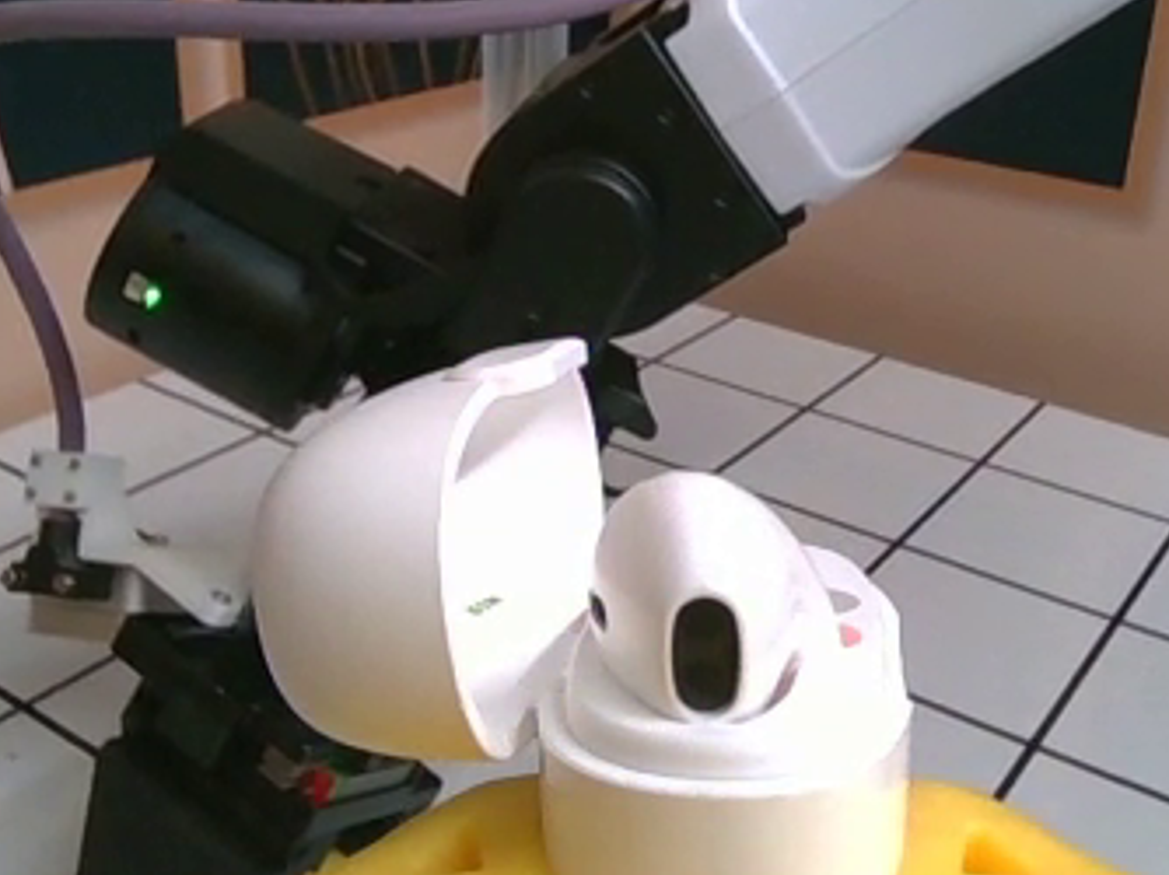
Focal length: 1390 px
Q1. I need the lid at the seated earbud. Do I move it left or right in the picture?
A1. right

Q2. Which way across the photo must the white charging case at <722, 873> be dragged so that it reaches the lid? Answer right or left.
A2. left

Q3. The lid won't move. To reach it, does the white charging case at <722, 873> go up or down in the image?
A3. up

